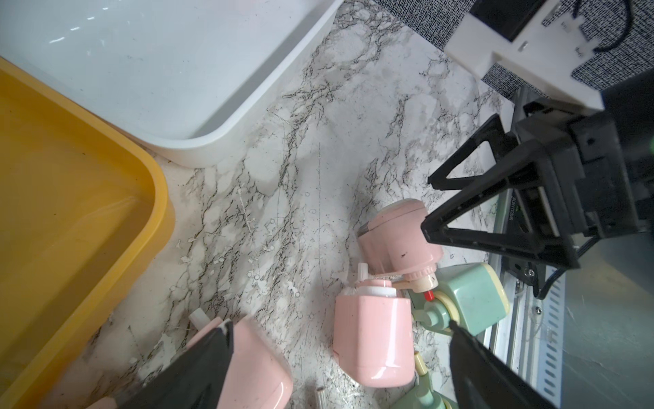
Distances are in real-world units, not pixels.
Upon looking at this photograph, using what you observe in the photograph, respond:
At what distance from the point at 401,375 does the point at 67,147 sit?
1.176 ft

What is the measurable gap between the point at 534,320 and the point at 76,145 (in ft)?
1.90

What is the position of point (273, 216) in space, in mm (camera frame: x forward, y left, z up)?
(265, 61, -13)

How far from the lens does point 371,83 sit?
1.197 feet

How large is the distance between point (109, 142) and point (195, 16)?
0.23 metres

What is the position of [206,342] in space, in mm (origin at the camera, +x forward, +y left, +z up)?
(81, 42, -45)

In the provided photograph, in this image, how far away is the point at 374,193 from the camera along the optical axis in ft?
1.01

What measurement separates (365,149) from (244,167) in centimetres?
16.4

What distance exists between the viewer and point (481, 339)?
286mm

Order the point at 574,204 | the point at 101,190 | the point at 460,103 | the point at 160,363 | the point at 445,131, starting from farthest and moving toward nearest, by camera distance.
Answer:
1. the point at 460,103
2. the point at 445,131
3. the point at 101,190
4. the point at 160,363
5. the point at 574,204

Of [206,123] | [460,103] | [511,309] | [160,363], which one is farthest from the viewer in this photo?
[460,103]

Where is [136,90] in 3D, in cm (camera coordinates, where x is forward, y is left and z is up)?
(26.7, 21.4, 12.0)

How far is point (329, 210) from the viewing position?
11.19 inches

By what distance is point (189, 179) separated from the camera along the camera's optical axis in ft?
0.83

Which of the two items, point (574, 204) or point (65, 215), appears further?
point (65, 215)

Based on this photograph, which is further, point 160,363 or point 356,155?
point 356,155

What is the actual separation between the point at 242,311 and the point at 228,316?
0.01m

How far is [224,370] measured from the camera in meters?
0.09

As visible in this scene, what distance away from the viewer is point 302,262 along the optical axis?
0.26 metres

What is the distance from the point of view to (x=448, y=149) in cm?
36.6

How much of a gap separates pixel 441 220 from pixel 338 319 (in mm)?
140

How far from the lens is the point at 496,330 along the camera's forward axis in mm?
293

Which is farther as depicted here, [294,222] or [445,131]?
[445,131]
